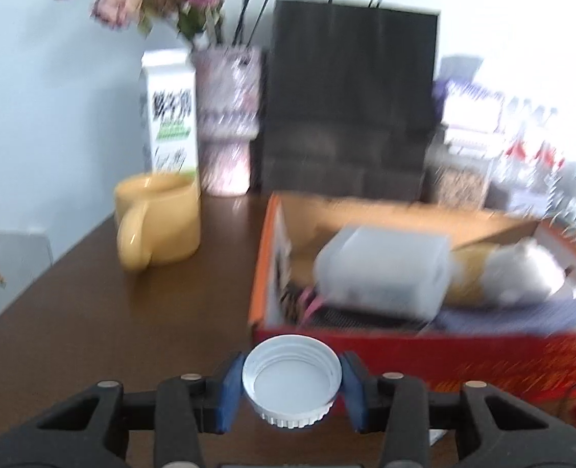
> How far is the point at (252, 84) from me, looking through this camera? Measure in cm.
Around 55.5cm
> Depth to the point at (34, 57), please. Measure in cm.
Around 64.4cm
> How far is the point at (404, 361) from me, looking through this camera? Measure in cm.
Around 19.2cm
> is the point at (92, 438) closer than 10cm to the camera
Yes
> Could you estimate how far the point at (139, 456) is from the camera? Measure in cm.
Around 18.0cm
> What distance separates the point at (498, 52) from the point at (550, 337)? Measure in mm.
Around 606mm
